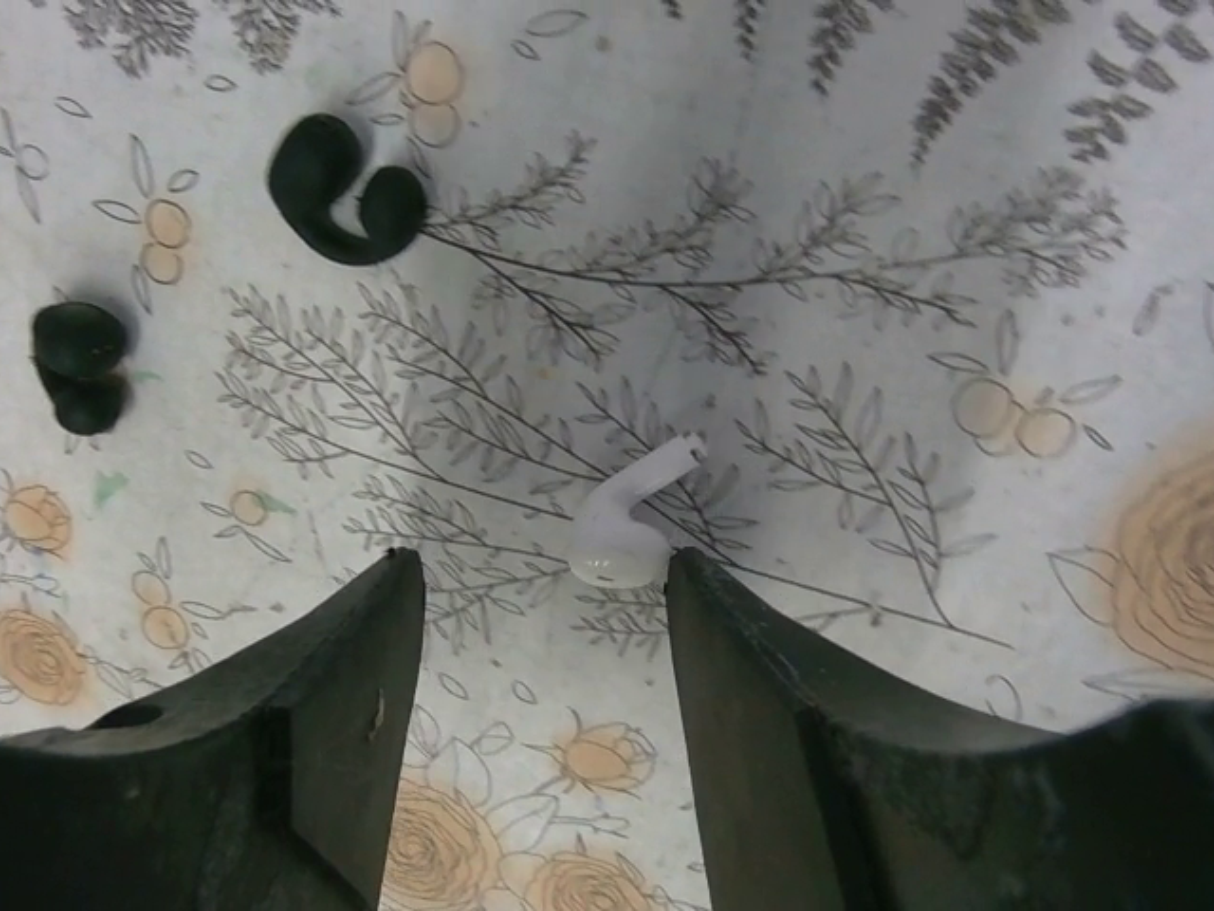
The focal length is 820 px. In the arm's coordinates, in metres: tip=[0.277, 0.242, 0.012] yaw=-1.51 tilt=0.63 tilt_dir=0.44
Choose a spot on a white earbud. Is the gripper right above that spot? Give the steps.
White earbud: at (621, 549)
Where the gripper would land: (556, 546)
Error right in the image: about 0.013 m
Error up in the image: about 0.002 m
Image right, in the arm's axes = (cos(yaw), sin(yaw)) = (cos(-1.51), sin(-1.51)) = (0.061, -0.998)
Image up, in the arm's axes = (-sin(yaw), cos(yaw)) = (0.998, 0.061)
Move = error right * image right + error up * image up = 0.013 * (0.061, -0.998) + 0.002 * (0.998, 0.061) = (0.003, -0.013) m
Goal = tip + move = (0.277, 0.242) + (0.003, -0.013) = (0.280, 0.229) m
Length of the move = sqrt(0.003^2 + (-0.013)^2) = 0.013 m
Lined up (within 0.02 m)? 0.013 < 0.02, so yes
